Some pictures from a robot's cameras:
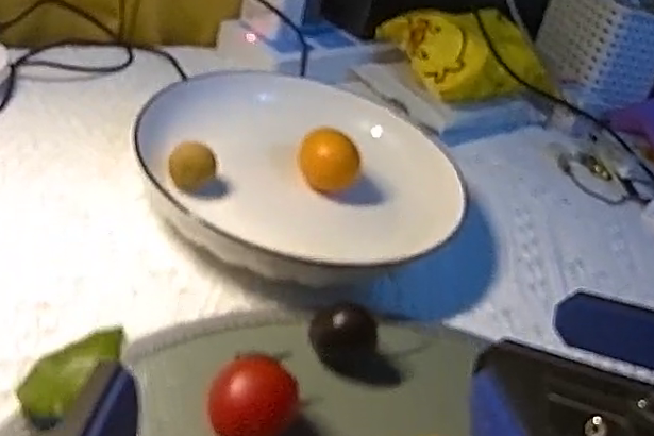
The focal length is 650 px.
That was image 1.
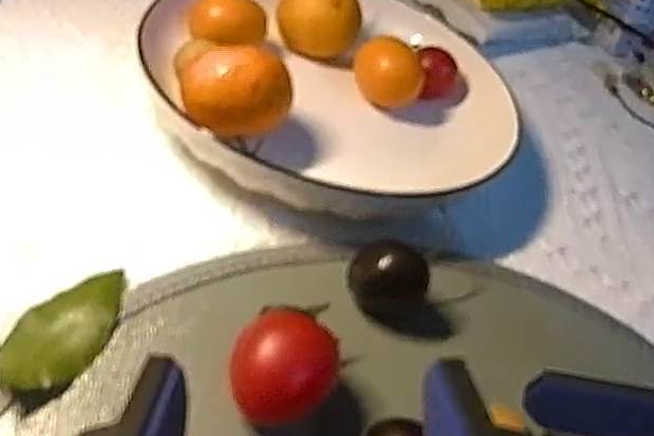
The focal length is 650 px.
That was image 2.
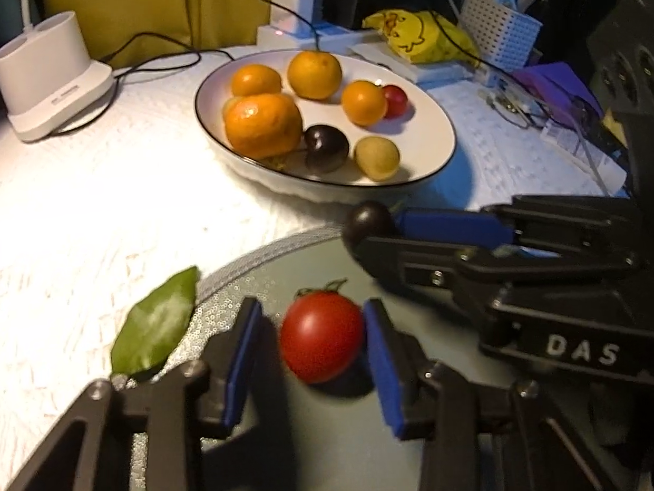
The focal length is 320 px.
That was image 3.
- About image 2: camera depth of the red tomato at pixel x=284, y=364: 17.0 cm
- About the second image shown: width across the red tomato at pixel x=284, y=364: 3.4 cm
